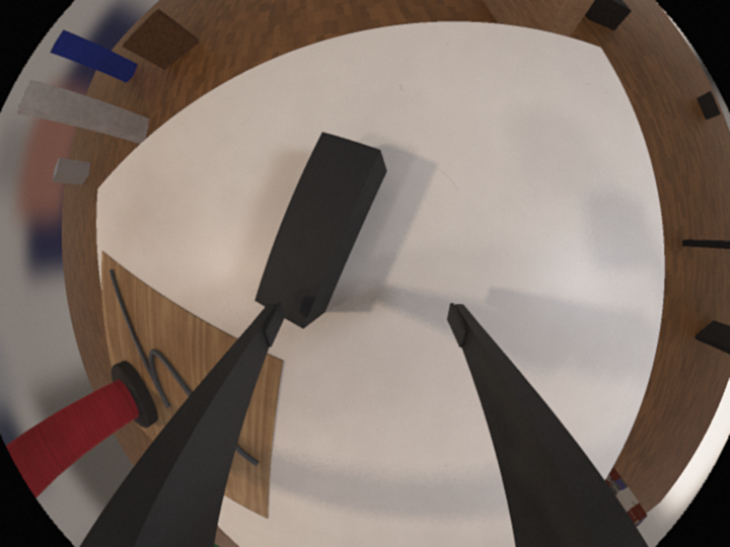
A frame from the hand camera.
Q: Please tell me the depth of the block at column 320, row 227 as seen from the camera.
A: 100 mm
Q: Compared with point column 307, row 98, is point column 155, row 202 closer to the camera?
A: Nope
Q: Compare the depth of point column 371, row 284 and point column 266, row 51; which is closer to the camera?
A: Point column 371, row 284
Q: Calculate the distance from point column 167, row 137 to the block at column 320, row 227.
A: 196 mm
